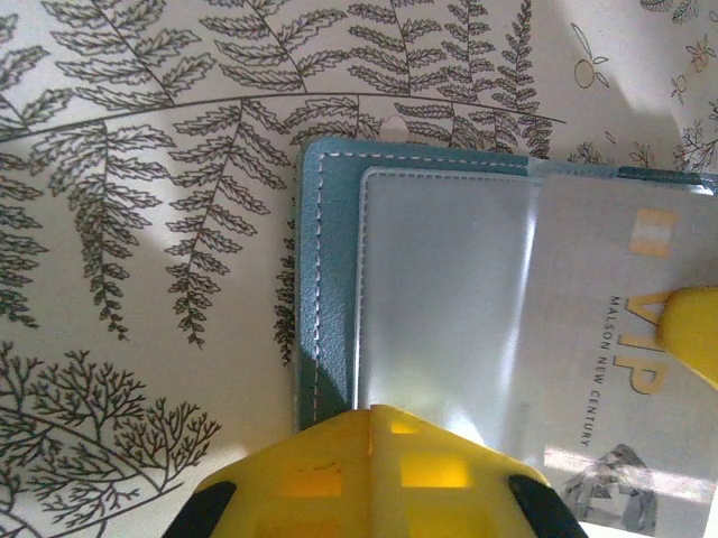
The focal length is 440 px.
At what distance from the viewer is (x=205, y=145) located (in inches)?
3.05

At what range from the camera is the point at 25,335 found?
0.221 feet

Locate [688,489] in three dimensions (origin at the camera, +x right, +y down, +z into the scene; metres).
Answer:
(0.081, 0.055, 0.108)

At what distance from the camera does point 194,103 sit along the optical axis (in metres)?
0.08

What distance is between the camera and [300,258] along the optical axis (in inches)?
3.30

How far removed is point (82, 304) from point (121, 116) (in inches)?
1.24

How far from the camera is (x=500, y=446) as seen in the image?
11.5 centimetres

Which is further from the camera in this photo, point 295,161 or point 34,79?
point 295,161

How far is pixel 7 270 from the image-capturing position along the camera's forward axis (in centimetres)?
6.6

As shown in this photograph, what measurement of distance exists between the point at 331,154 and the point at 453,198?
0.096ft

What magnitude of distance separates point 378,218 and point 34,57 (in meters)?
0.06

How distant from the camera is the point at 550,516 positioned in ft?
0.18

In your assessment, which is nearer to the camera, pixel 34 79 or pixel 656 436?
pixel 34 79

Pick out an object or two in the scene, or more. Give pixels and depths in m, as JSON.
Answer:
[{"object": "pale silver credit card", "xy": [627, 370], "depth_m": 0.107}, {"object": "teal-blue pouch", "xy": [331, 269], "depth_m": 0.086}]

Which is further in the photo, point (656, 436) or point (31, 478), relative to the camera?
point (656, 436)

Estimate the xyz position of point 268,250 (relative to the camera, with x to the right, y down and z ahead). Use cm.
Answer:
(-1.8, -0.4, 8.5)

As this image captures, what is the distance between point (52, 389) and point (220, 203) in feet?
0.13

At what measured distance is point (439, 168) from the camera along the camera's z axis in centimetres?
9.3
